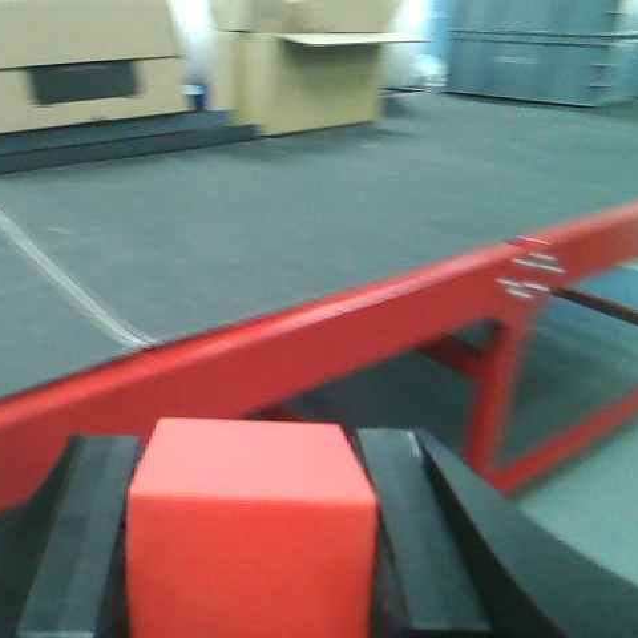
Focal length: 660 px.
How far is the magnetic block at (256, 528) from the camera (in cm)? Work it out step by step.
Actual size: about 3.4 cm
Endpoints: (128, 528), (376, 528)
Apparent size = 376 - 128 = 248 px
Depth = focal length * actual size / apparent size = 660 * 3.4 / 248 = 9.0 cm
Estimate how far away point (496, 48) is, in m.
2.094
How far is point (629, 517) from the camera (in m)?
1.547
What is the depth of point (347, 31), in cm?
164.1
